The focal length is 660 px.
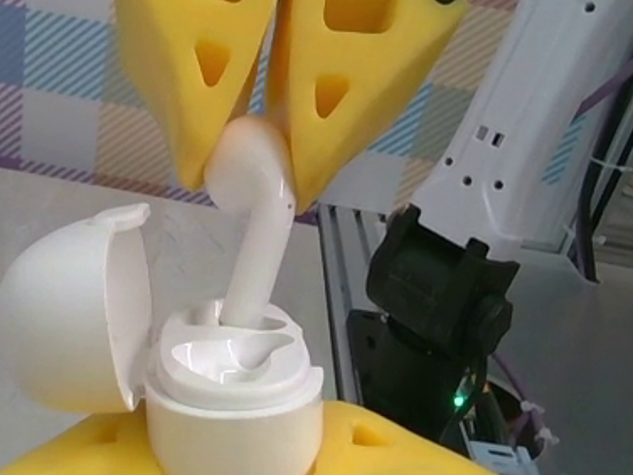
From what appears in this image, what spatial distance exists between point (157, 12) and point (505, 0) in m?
0.671

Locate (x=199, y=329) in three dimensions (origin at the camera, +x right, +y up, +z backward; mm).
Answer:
(-14, -11, -80)

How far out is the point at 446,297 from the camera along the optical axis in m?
0.413

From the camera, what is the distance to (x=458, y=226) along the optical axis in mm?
412

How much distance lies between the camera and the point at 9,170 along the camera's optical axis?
2.211ft

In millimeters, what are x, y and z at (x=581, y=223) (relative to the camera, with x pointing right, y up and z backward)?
(286, 17, -758)

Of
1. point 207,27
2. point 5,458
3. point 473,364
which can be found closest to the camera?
point 207,27

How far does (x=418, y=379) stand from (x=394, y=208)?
0.352 meters

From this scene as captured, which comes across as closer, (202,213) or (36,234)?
(36,234)

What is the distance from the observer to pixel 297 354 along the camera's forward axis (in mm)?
76

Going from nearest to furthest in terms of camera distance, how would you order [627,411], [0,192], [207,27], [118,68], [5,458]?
[207,27], [5,458], [627,411], [0,192], [118,68]

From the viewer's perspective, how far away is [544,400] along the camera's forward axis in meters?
0.560

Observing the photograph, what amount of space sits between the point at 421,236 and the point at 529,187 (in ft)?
0.229

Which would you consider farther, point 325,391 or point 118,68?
point 118,68

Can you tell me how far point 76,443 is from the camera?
0.072 meters

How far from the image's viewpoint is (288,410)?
6.8 cm

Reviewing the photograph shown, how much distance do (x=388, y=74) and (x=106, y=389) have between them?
0.185 ft

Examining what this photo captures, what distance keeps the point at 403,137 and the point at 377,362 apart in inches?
12.94

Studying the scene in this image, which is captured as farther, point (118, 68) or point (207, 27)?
point (118, 68)

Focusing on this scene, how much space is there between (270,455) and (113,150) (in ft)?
2.348

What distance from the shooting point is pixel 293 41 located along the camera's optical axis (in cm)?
9.1

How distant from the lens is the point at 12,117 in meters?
0.709

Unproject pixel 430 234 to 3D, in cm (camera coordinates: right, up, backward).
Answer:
(7.0, 0.2, -42.7)
